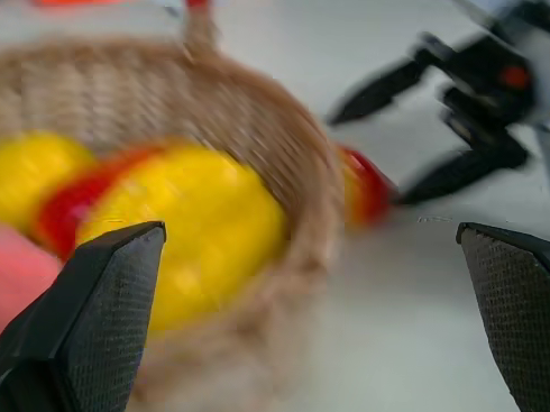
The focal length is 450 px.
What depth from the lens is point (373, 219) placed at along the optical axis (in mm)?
277

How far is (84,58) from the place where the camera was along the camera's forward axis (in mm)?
235

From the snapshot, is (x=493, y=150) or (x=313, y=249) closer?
(x=313, y=249)

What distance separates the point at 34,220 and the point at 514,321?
7.64 inches

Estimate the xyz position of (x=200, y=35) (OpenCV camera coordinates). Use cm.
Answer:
(-3.8, -8.8, 22.7)

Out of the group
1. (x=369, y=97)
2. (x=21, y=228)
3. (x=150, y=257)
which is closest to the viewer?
(x=150, y=257)

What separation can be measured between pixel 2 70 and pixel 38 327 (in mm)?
205

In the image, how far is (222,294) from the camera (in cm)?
17.3

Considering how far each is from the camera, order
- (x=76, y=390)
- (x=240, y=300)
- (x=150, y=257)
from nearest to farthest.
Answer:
(x=76, y=390) → (x=150, y=257) → (x=240, y=300)

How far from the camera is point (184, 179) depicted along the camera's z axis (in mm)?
191

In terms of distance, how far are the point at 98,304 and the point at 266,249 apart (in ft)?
0.419

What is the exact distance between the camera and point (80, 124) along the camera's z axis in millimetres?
256

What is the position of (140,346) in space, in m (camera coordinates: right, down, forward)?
(-0.027, 0.028, 0.088)

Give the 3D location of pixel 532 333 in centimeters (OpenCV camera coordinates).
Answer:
(4.4, 2.2, 7.5)

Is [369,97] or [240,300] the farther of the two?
[369,97]

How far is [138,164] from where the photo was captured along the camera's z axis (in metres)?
0.208

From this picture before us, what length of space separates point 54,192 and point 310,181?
118 millimetres

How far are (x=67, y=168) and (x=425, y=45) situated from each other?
23.1cm

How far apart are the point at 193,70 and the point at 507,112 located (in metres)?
0.174

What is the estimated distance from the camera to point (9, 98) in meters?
0.226

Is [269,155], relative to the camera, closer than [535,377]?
No

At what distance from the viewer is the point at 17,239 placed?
0.177m

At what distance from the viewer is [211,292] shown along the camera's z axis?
0.170 metres
